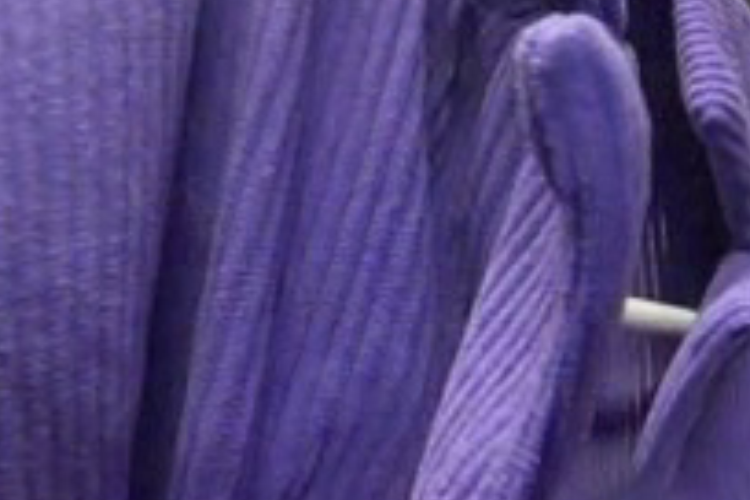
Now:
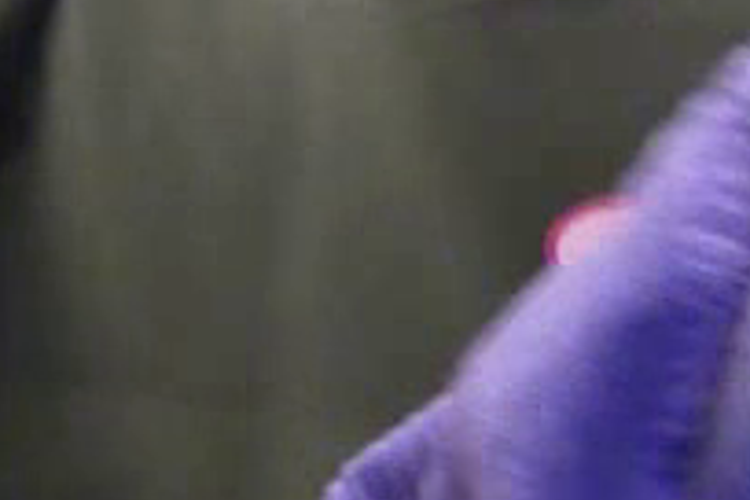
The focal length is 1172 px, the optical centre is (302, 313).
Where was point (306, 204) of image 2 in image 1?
out of view
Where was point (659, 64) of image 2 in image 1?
hidden
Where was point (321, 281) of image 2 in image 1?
out of view
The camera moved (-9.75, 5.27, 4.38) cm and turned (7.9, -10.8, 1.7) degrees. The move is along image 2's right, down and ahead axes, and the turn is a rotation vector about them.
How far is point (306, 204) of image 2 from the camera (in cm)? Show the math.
In image 1: out of view, so can't triangulate
Depth ≈ 60.3 cm
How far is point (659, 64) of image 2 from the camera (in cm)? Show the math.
In image 1: hidden, so can't triangulate
Depth ≈ 57.7 cm
